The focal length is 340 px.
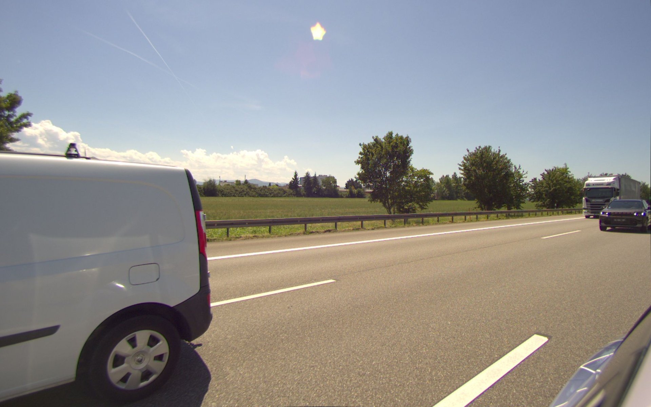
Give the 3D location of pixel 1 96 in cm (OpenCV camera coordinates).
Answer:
(-1296, -402, 1366)

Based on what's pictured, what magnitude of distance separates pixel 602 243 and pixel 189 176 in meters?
13.9

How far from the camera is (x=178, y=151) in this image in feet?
9.72

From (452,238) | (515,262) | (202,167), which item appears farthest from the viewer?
(452,238)

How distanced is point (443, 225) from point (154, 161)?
1912cm

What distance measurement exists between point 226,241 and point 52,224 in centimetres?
1002

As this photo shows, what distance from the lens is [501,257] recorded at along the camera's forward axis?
8802 millimetres

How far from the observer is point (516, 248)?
10.4 m

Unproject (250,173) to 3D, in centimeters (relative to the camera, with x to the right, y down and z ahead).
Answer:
(-73, -26, 347)

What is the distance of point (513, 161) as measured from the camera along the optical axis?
40457 millimetres

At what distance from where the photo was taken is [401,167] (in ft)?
90.5

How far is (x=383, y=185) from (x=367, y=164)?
2.14 meters

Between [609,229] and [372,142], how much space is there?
58.0ft

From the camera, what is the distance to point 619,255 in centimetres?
904

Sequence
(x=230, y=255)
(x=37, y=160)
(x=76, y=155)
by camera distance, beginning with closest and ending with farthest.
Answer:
(x=37, y=160) → (x=76, y=155) → (x=230, y=255)

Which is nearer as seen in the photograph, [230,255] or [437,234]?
[230,255]

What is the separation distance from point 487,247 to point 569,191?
52.4 metres

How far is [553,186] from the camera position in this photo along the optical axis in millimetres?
52200

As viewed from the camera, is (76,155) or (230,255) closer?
(76,155)

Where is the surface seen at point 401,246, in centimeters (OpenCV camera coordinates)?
(264, 147, 1108)

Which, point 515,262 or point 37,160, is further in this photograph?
point 515,262

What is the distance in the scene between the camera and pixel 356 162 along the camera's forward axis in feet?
99.3

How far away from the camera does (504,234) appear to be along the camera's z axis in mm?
14942
